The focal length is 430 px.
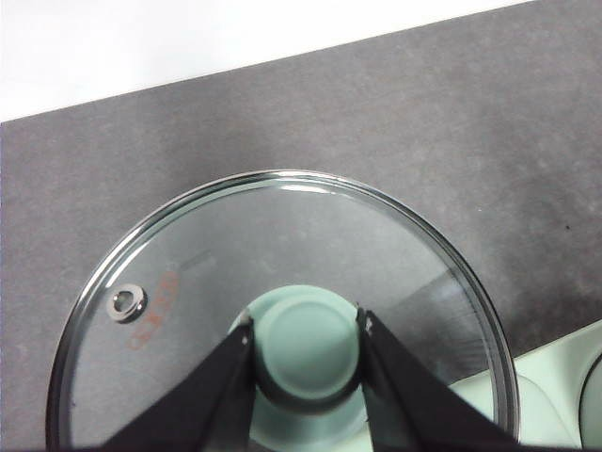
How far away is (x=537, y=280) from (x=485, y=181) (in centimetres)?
10.7

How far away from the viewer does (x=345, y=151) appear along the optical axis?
43.7 centimetres

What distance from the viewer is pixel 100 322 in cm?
15.9

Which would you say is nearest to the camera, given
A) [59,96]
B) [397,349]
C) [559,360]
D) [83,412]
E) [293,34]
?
[397,349]

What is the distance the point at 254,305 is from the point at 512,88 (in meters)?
0.479

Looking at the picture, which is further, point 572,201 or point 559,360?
point 572,201

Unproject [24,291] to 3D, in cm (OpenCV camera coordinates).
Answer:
(-23.3, 5.4, 35.3)

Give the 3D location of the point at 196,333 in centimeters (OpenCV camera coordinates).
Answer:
(-4.3, 4.1, 16.4)

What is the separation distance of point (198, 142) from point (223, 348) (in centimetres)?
36.0

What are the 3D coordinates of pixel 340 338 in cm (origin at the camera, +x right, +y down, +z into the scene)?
(0.8, 2.8, 10.7)

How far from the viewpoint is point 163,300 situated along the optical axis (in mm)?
165

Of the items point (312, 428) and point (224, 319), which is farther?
point (224, 319)

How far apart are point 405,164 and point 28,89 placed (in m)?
0.367

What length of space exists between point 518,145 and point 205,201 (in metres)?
0.388

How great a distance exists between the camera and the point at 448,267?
0.578 feet

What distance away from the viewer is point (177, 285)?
167 millimetres

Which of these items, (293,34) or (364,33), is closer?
(293,34)

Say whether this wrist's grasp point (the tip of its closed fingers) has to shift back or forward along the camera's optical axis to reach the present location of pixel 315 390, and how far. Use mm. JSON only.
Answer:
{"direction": "back", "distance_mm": 23}

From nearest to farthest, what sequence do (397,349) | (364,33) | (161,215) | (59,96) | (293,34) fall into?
(397,349), (161,215), (59,96), (293,34), (364,33)

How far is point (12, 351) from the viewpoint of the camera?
332 mm

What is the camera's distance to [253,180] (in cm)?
18.5

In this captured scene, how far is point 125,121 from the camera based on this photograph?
43.4 cm

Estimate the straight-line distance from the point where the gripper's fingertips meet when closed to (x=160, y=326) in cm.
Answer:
6.9

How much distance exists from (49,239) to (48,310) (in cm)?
6.4

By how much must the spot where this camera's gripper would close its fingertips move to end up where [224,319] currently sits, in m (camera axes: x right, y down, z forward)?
(-0.034, 0.007, 0.044)

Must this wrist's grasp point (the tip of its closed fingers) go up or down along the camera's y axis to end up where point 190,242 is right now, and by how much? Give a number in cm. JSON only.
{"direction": "up", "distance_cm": 2.3}

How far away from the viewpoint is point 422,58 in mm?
502
